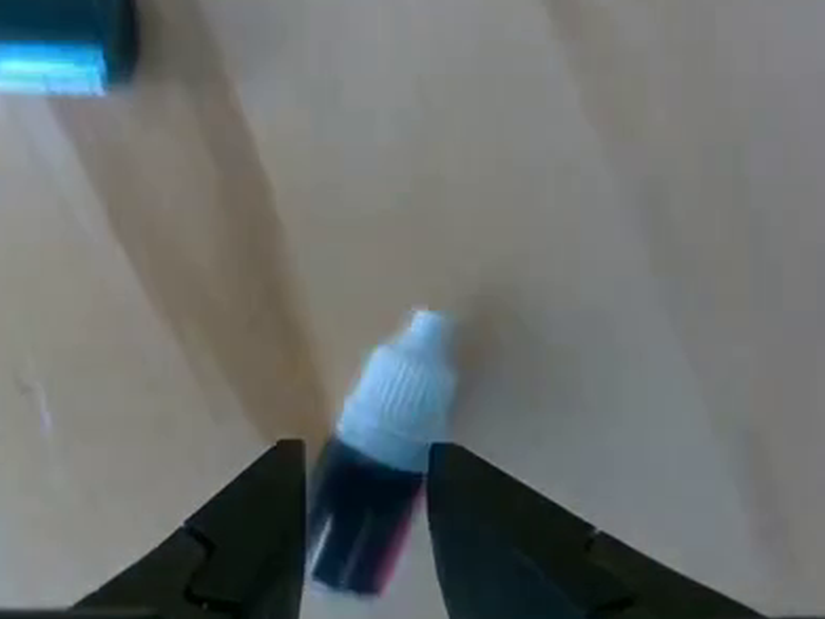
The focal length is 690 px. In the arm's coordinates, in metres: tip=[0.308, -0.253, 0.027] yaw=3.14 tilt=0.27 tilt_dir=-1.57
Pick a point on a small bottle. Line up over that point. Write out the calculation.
Small bottle: pixel (380, 442)
Going straight down, the gripper lands at: (373, 466)
Offset right in the image ≈ 0.002 m
Offset up in the image ≈ 0.004 m
Image right, in the arm's axes = (cos(yaw), sin(yaw)) = (cos(3.14), sin(3.14)) = (-1.000, 0.002)
Image up, in the arm's axes = (-sin(yaw), cos(yaw)) = (-0.002, -1.000)
Move = offset right × image right + offset up × image up = 0.002 × (-1.000, 0.002) + 0.004 × (-0.002, -1.000) = (-0.002, -0.004) m
Goal = tip + move = (0.308, -0.253) + (-0.002, -0.004) = (0.306, -0.257) m
Distance to move = √((-0.002)² + (-0.004)²) = 0.004 m
Lined up already (within 0.02 m)? 0.004 < 0.02, so yes
